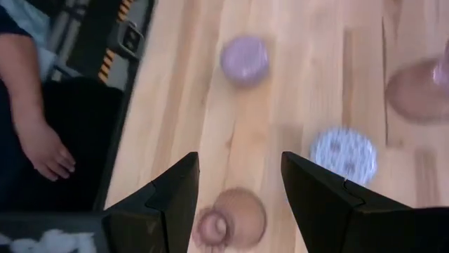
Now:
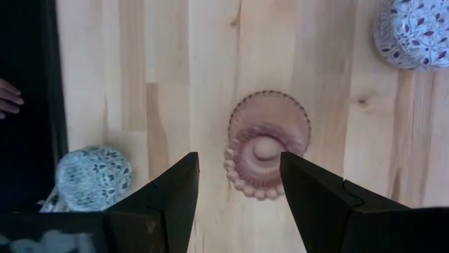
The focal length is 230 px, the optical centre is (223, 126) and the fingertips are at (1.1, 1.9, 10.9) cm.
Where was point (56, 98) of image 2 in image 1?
[107, 172]
